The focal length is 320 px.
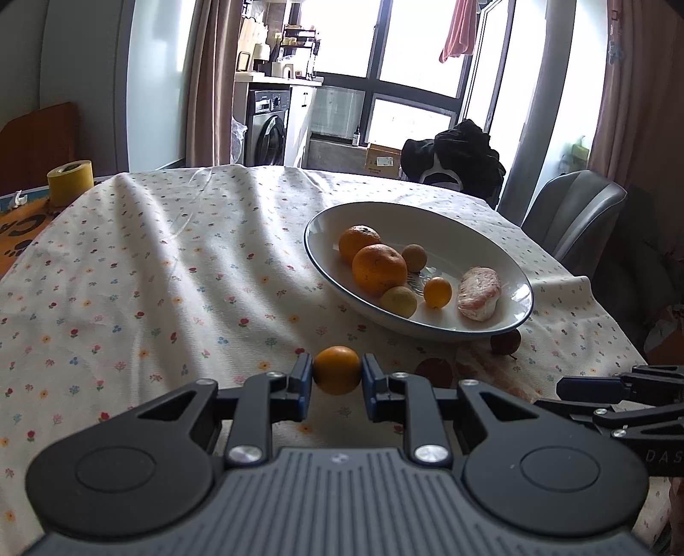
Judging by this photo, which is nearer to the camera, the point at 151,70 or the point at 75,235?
the point at 75,235

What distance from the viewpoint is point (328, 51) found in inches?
91.44

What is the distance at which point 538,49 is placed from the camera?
89.0cm

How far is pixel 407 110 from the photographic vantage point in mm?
2530

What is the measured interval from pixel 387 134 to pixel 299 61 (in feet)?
3.492

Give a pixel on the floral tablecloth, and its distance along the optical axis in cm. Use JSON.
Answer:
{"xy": [150, 265], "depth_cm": 24.1}

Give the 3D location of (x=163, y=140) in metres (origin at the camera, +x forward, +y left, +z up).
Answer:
(0.909, 0.609, 0.507)

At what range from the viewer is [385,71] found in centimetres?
231.0

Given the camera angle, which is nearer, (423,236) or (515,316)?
(515,316)

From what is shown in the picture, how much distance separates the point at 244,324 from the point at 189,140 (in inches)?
44.44

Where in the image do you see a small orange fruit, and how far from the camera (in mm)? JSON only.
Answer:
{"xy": [337, 370], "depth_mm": 130}

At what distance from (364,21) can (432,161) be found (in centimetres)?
203.5

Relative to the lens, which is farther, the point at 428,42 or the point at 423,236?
the point at 428,42

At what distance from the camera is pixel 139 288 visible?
0.224 m

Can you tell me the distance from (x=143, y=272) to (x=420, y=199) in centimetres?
43.3

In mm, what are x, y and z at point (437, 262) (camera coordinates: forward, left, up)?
(321, -104, 24)

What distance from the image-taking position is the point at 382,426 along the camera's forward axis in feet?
0.550

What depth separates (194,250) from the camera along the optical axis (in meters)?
0.277

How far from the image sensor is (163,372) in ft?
0.555
